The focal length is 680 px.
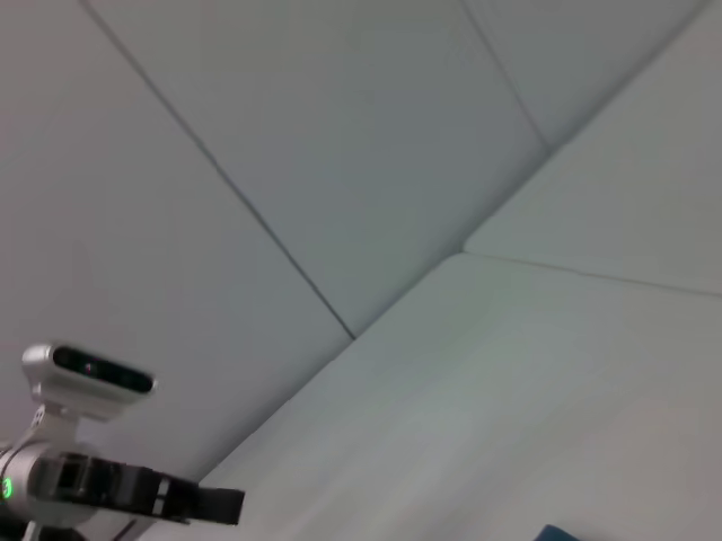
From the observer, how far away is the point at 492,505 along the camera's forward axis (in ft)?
1.674

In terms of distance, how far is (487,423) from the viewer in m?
0.587

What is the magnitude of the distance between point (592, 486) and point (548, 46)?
66.5 centimetres

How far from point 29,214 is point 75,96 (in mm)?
133

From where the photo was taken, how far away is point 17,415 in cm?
74.4

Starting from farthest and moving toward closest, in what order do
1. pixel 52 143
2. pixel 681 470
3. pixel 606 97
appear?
1. pixel 606 97
2. pixel 52 143
3. pixel 681 470

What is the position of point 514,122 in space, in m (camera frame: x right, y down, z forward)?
(0.202, -0.207, 0.939)

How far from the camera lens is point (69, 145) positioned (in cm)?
72.7

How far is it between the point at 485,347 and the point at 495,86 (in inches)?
16.01

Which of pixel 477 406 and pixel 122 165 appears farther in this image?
pixel 122 165

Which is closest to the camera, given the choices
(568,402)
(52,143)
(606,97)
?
(568,402)

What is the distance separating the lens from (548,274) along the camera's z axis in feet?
2.364

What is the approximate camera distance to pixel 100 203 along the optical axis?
74.7cm

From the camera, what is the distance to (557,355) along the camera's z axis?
604 millimetres

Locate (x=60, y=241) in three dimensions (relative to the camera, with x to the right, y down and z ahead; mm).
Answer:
(-328, -34, 736)

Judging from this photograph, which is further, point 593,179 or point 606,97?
point 606,97

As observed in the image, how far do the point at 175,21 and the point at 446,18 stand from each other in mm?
338

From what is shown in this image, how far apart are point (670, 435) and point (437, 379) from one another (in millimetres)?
261

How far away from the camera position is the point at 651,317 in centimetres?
57.1

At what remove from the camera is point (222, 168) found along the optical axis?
793 mm

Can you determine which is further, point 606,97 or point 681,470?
point 606,97

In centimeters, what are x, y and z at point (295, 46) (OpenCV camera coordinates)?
(-8.5, -26.7, 80.7)

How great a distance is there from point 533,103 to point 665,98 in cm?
16.6
